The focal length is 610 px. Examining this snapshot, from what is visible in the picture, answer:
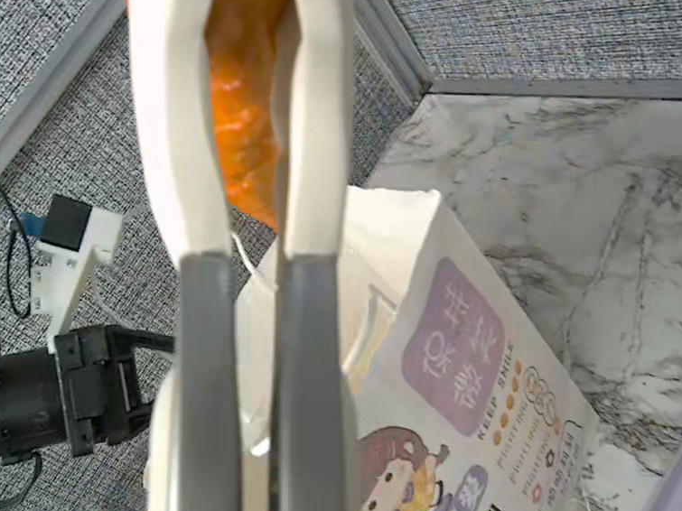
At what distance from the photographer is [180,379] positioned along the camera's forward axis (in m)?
0.069

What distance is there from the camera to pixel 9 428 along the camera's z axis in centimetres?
31.8

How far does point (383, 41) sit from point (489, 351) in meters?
0.617

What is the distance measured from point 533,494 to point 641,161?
1.121 feet

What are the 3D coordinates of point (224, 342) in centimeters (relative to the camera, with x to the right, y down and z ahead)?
(-1.5, 1.0, 7.2)

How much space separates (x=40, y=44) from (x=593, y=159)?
59.2 cm

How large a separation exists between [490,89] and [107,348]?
652 mm

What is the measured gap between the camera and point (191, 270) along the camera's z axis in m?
0.075

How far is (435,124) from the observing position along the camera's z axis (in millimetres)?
847

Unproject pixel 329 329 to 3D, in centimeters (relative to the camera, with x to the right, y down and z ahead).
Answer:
(-0.2, 0.9, 7.5)

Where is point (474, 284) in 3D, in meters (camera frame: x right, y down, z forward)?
(0.076, 0.017, 0.372)

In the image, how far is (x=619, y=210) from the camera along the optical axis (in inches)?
24.08

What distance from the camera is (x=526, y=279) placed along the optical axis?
2.052ft

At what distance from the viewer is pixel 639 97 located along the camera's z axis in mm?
676

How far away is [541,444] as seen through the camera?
0.438m

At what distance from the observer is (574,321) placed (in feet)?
1.885

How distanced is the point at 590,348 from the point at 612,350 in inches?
0.68
